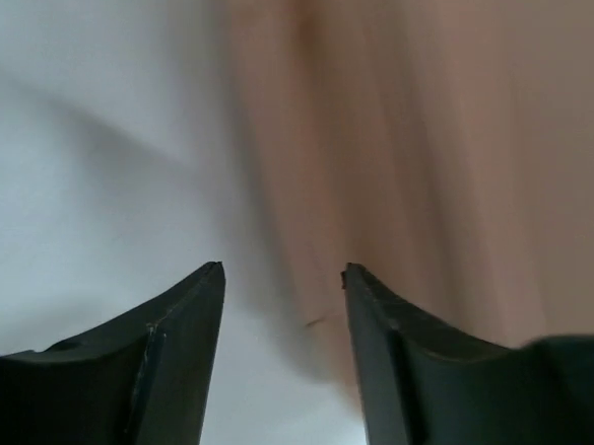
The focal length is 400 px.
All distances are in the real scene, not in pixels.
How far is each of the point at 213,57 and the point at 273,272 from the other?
12.1 centimetres

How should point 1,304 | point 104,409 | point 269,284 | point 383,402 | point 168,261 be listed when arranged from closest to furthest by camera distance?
point 104,409 → point 383,402 → point 1,304 → point 168,261 → point 269,284

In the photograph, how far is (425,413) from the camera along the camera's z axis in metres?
0.061

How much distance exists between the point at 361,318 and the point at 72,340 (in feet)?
0.248

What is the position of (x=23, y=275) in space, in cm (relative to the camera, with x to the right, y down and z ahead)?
(-9.9, 1.9, 14.3)

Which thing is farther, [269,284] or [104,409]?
[269,284]

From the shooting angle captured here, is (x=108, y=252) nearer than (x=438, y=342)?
No

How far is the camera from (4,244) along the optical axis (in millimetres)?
139

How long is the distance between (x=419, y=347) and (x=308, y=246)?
17.4cm

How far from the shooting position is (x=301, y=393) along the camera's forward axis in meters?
0.244

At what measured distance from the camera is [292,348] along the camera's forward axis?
24.0cm

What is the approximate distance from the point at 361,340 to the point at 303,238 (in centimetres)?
12.9

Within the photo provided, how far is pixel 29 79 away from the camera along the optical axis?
0.484 feet

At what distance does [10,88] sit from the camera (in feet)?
0.469

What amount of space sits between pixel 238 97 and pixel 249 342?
0.440 feet

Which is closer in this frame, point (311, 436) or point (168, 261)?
point (168, 261)

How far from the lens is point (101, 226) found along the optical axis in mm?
163

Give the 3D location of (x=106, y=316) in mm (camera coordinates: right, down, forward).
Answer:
(-79, 39, 163)

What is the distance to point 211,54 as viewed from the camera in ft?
0.677

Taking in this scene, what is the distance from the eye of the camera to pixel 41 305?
0.147 m

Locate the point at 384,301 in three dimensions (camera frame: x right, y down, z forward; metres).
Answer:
(0.023, 0.020, 0.102)

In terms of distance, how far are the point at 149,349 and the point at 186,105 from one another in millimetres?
144

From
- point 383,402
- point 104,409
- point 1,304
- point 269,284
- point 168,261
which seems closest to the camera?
point 104,409
